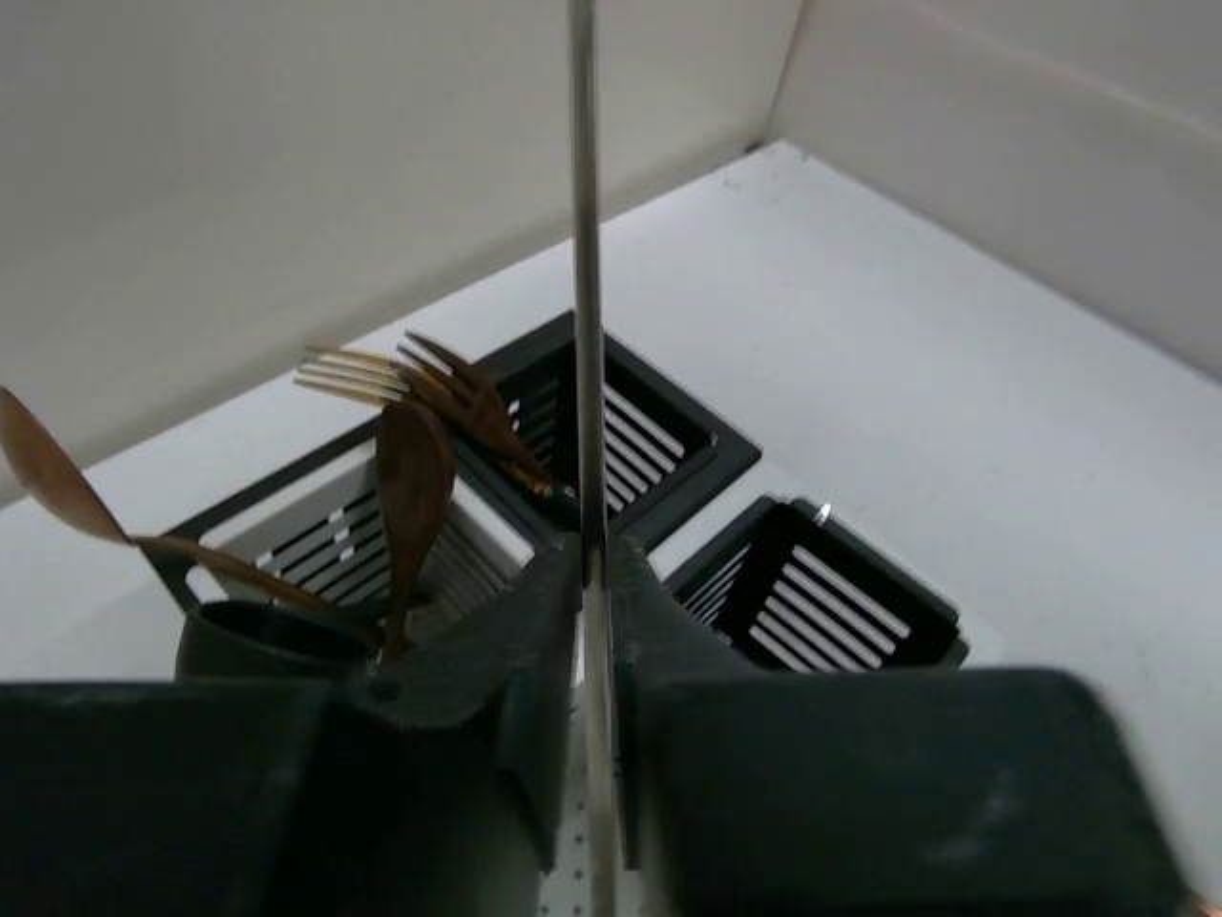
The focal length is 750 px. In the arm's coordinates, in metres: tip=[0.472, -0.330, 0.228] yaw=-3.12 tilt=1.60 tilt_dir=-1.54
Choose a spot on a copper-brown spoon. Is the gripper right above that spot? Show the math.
Copper-brown spoon: pixel (44, 469)
Where the gripper would land: (535, 840)
Error right in the picture ≈ -0.137 m
Error up in the picture ≈ 0.038 m
Picture right, in the arm's axes = (cos(yaw), sin(yaw)) = (cos(-3.12), sin(-3.12)) = (-1.000, -0.022)
Picture up, in the arm's axes = (-sin(yaw), cos(yaw)) = (0.022, -1.000)
Move = error right × picture right + error up × picture up = -0.137 × (-1.000, -0.022) + 0.038 × (0.022, -1.000) = (0.138, -0.035) m
New position = tip + move = (0.472, -0.330) + (0.138, -0.035) = (0.610, -0.365) m
Distance to move = √(0.138² + (-0.035)²) = 0.142 m
Lined up (within 0.02 m)? 0.142 ≥ 0.02, so no
